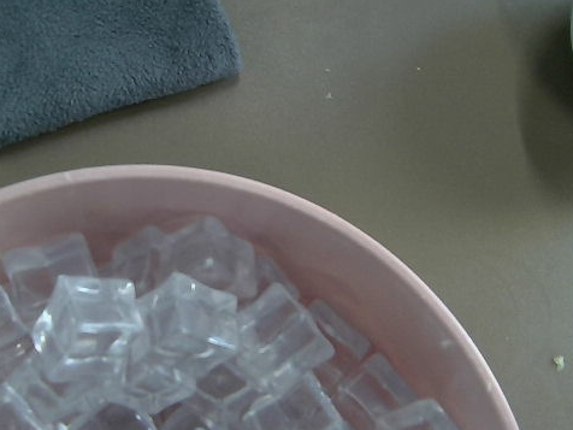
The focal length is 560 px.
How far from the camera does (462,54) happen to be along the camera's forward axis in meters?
0.277

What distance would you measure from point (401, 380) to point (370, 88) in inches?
5.63

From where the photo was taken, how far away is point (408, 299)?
152mm

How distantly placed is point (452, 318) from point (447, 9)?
0.621ft

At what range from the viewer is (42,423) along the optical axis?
162 mm

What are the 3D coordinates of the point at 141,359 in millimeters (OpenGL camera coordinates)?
(-43, -43, -164)

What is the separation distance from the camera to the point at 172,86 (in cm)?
24.2

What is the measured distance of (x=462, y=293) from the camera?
0.835 ft

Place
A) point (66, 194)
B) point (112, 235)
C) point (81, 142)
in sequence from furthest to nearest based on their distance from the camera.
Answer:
point (81, 142) > point (112, 235) > point (66, 194)

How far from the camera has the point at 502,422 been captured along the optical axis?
0.474 ft

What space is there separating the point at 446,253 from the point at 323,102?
90 mm

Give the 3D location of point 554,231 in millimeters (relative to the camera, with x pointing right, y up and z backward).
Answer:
(126, -8, -267)

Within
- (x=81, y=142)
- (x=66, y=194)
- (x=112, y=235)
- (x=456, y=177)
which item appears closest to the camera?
(x=66, y=194)

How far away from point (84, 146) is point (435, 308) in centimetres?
16.8

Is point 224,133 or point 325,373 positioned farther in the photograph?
point 224,133

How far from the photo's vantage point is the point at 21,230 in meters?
0.150

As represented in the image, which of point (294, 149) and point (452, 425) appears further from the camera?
point (294, 149)

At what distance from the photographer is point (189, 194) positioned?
151 mm

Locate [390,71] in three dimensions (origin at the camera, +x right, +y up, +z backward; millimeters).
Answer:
(50, 69, -270)

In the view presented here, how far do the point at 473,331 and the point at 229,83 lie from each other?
0.158m

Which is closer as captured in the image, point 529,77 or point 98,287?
point 98,287

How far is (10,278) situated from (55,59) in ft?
0.383

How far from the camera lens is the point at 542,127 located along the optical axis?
0.904ft
